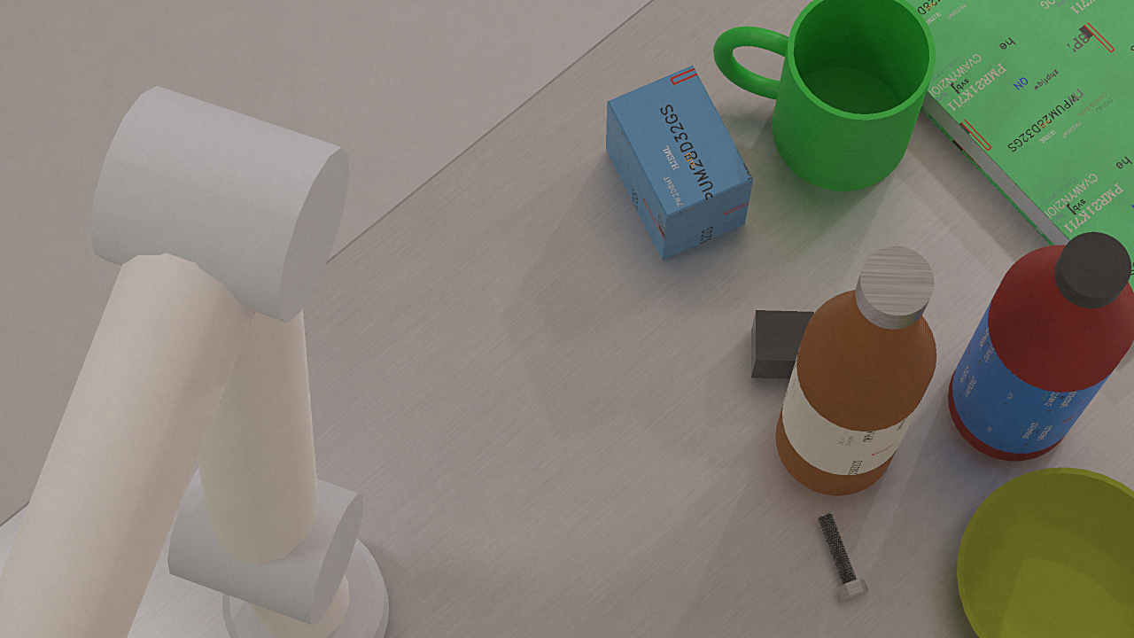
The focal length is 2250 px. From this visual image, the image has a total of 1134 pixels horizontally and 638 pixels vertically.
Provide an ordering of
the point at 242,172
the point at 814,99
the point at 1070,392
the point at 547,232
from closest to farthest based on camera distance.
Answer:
1. the point at 242,172
2. the point at 1070,392
3. the point at 814,99
4. the point at 547,232

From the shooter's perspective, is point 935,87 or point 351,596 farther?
point 935,87

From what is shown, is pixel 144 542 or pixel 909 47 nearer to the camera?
pixel 144 542

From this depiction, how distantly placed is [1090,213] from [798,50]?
0.17 metres

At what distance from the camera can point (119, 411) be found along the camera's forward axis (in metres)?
0.70

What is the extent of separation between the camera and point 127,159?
695 mm

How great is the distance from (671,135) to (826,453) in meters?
0.18

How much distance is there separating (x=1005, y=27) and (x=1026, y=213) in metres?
0.10

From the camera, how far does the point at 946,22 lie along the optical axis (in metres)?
1.18

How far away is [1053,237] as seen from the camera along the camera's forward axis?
115.5 cm

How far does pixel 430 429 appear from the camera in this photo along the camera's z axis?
113.0 centimetres

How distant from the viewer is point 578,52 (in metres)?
2.16

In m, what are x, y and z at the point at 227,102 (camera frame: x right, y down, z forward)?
(-0.325, -0.207, 2.147)

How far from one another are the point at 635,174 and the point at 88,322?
106.2 centimetres

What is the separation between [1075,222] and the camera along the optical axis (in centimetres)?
114.0

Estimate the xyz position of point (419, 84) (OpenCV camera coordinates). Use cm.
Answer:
(-14.1, -22.4, 215.2)

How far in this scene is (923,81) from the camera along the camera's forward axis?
3.582ft
